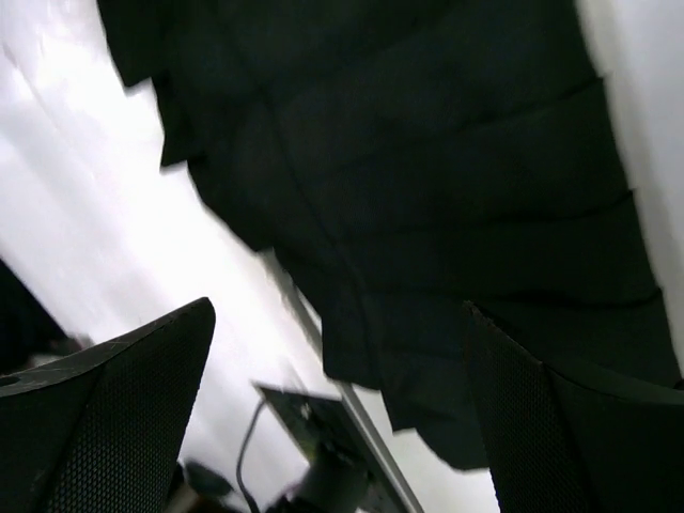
Which has the larger depth value, the surface at <613, 48> or the surface at <447, 249>?
Answer:
The surface at <447, 249> is the more distant one.
What is the distance between the camera and the surface at <300, 457> (mm)?
Answer:
Around 504mm.
How distant is the surface at <417, 465> from the surface at <613, 48> (mm)?
Answer:
It's about 359mm.
As seen in the photo, which lies farther from the camera: the surface at <333, 270> or the surface at <428, 118>?
Answer:
The surface at <333, 270> is farther.
